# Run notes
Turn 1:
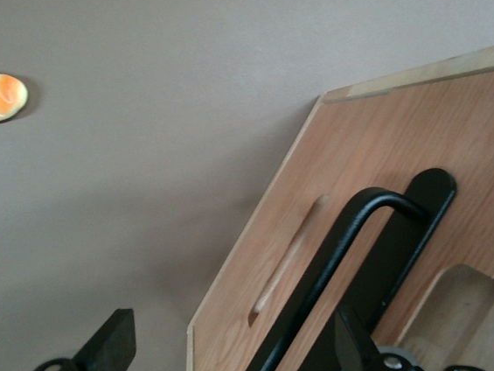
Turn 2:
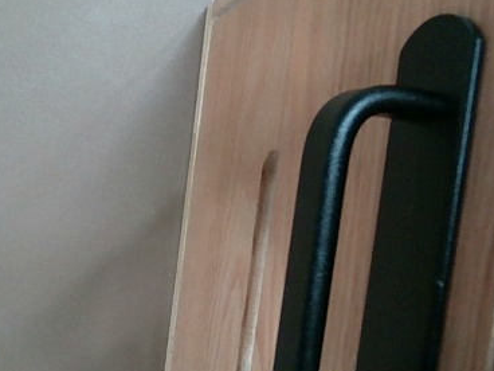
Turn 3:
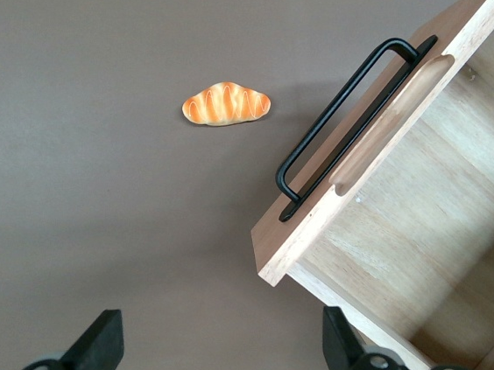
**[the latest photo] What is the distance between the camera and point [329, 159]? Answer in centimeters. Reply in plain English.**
Point [329, 159] has a depth from the camera of 29.2 cm.

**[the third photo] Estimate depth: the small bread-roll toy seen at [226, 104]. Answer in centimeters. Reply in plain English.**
The camera depth at the small bread-roll toy seen at [226, 104] is 51.5 cm.

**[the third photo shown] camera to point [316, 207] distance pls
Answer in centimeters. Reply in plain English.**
Relative to the camera, point [316, 207] sits at a depth of 25.1 cm.

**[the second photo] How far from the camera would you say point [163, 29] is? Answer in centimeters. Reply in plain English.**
Relative to the camera, point [163, 29] sits at a depth of 36.8 cm.

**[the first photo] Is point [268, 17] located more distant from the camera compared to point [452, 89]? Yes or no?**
Yes.

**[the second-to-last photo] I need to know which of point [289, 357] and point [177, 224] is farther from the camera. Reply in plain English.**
Given point [289, 357] and point [177, 224], the farther one from the lens is point [177, 224].

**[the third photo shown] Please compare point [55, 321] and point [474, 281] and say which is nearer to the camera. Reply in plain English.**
Between point [55, 321] and point [474, 281], the one that comes first in depth is point [474, 281].

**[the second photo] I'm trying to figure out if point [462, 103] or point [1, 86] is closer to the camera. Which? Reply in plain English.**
Comparing how far point [462, 103] and point [1, 86] are from the camera, the nearer is point [462, 103].

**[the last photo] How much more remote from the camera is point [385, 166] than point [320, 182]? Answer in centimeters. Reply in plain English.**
The range offset of point [385, 166] beyond point [320, 182] is 9.3 cm.

